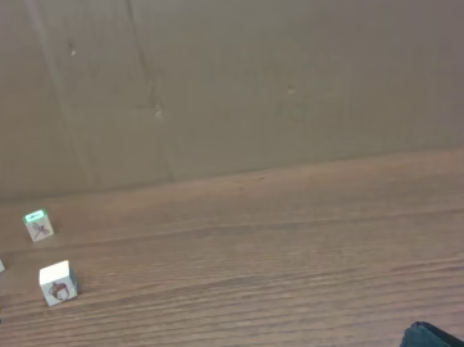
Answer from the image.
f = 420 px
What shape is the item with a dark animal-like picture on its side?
It is shaped like a cube.
Do you know how wide the lone cube at (x=54, y=281) is, in cm?
3.6 centimeters
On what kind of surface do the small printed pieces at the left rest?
They rest on a brown surface with a wood-grain appearance.
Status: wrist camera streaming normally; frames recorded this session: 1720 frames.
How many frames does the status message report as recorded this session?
1720 frames
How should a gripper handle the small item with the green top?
It should grasp the item gently by two opposite sides, keeping it level as it is lifted.
